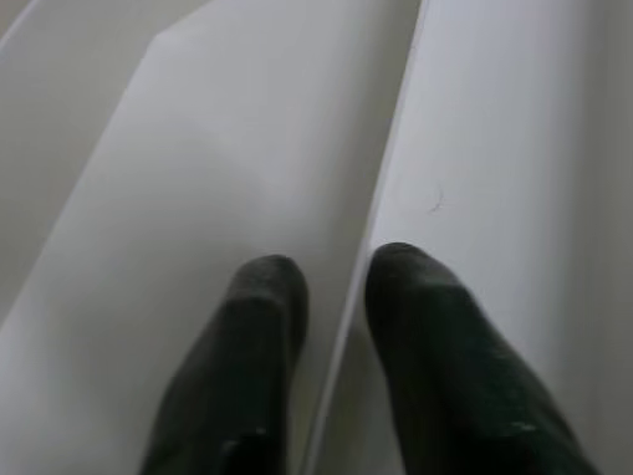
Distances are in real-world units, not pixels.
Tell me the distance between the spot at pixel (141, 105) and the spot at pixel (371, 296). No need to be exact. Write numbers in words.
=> ten centimetres
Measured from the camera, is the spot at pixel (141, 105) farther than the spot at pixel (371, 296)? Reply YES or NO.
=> YES
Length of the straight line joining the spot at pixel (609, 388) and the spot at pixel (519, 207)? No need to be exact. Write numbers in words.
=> four centimetres
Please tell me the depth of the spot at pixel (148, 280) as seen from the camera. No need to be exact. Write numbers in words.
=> twelve centimetres
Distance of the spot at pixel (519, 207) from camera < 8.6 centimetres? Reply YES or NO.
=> NO
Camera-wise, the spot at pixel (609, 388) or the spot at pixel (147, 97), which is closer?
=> the spot at pixel (609, 388)
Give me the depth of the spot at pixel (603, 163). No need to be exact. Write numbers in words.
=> twelve centimetres
